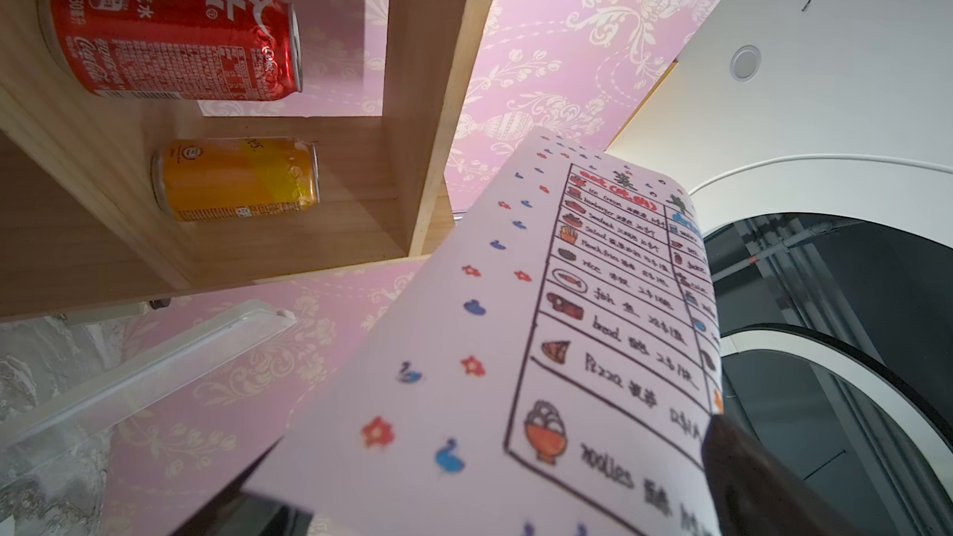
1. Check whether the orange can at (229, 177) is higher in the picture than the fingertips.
Yes
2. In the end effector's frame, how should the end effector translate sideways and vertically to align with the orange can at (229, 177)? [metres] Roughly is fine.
0.23m left / 0.03m down
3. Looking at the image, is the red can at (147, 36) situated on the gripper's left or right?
Left
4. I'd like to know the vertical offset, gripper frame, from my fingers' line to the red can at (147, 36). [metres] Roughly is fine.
0.07m up
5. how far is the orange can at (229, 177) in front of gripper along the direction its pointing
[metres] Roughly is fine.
~0.24m
